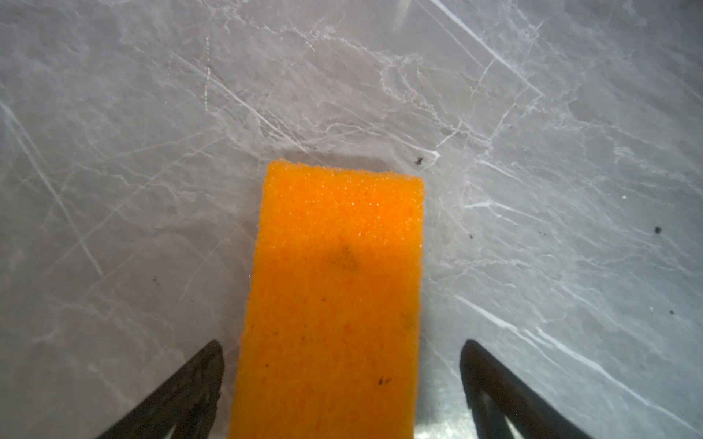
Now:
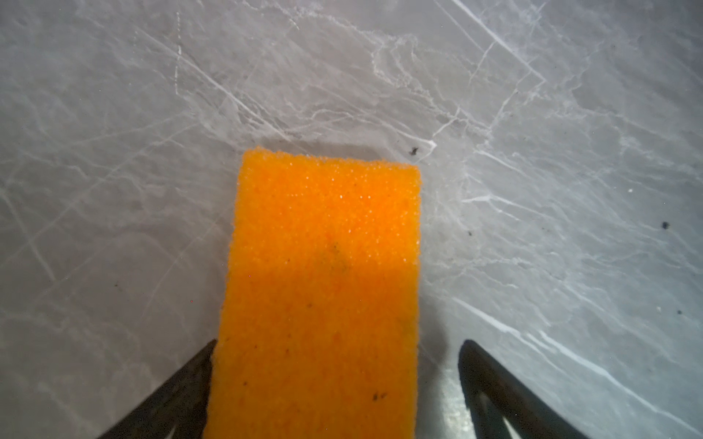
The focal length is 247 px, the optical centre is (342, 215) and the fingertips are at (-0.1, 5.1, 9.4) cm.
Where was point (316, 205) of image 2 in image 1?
[330, 210]
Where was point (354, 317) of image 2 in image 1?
[363, 311]
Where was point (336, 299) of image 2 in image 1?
[347, 294]
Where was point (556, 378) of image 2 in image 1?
[552, 371]
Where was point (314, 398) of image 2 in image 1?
[326, 381]
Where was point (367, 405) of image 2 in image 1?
[373, 389]
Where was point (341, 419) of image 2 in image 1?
[349, 401]
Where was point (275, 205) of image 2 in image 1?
[295, 210]
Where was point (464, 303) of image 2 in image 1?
[465, 300]
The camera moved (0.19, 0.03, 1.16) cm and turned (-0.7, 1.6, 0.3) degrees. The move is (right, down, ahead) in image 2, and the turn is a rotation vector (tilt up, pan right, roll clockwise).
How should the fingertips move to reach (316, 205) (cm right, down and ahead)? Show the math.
Same point in image 1: (330, 210)
Lens distortion: small
Corrected for the turn = (330, 210) rotated by (0.7, -1.6, -0.3) degrees = (323, 207)
Disparity in x = 323 - 316 = 7 px, too small to triangulate
Estimated depth ~ 9.2 cm
Right of the camera = (x - centre x) * depth / focal length = (316 - 342) * 9.2 / 247 = -1.0 cm
Down from the camera = (y - centre y) * depth / focal length = (205 - 215) * 9.2 / 247 = -0.4 cm
From the fingertips = (right, down, depth) - fingertips = (-1.0, -0.4, 9.2) - (-0.1, 5.1, 9.4) = (-0.9, -5.5, -0.2) cm
Between the fingers? no
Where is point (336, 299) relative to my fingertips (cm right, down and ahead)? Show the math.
Same point in image 1: (347, 294)
Lens distortion: small
Corrected for the turn = (347, 294) rotated by (0.7, -1.6, -0.3) degrees = (340, 291)
Disparity in y = 291 - 299 = -8 px, too small to triangulate
Estimated depth ~ 8.7 cm
Right of the camera ~ -0.2 cm
Down from the camera ~ 2.8 cm
From the fingertips = (right, down, depth) - fingertips = (-0.2, 2.8, 8.7) - (-0.1, 5.1, 9.4) = (-0.1, -2.3, -0.7) cm
Between the fingers? no
